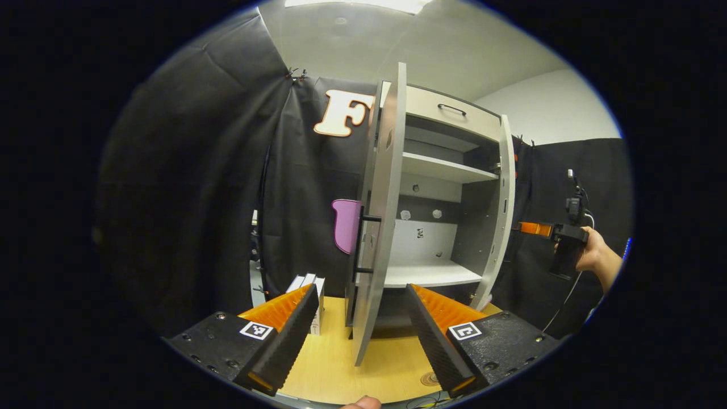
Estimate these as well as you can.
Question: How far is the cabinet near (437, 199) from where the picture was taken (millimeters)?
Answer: 783

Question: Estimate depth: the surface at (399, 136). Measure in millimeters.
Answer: 234

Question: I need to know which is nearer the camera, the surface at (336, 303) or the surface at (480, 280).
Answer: surface at (480, 280)

